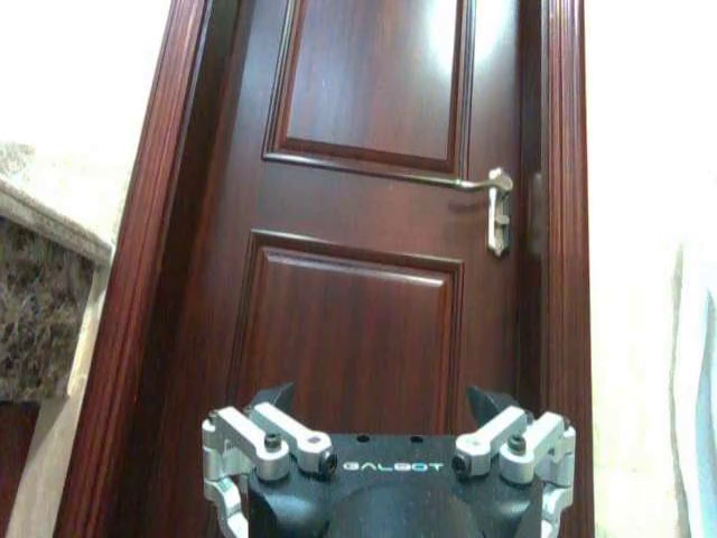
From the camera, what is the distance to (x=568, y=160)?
67.7 cm

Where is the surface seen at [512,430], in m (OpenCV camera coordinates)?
(0.058, 0.047, 0.143)

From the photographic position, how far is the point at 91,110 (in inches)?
28.94

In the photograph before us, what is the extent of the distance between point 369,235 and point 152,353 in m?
0.45

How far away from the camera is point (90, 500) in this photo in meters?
0.57

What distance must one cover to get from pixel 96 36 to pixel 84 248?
42.1 centimetres

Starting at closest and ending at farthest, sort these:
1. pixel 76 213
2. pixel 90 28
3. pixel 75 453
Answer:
pixel 75 453, pixel 76 213, pixel 90 28

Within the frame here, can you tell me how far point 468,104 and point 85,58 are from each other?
0.83 metres

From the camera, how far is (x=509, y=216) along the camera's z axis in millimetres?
765

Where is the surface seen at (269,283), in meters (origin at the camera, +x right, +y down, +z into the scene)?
(-0.199, 0.016, 0.757)

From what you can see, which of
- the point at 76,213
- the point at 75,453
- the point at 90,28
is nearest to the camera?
the point at 75,453

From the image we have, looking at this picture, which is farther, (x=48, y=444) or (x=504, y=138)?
(x=504, y=138)

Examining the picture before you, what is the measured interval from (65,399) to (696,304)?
3.590 feet

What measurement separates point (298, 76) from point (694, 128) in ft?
2.66

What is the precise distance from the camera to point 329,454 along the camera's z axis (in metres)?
0.13

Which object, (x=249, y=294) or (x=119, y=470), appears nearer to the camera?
(x=119, y=470)

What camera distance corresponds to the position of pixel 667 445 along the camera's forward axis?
23.57 inches

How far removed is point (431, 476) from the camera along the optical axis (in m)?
0.12

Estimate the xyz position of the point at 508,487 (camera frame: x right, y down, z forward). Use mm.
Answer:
(49, 56, 126)

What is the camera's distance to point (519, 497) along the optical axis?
0.403 ft

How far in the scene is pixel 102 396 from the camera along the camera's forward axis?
23.59 inches

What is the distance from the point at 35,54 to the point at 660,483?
1325mm

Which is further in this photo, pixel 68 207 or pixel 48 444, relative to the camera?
pixel 68 207
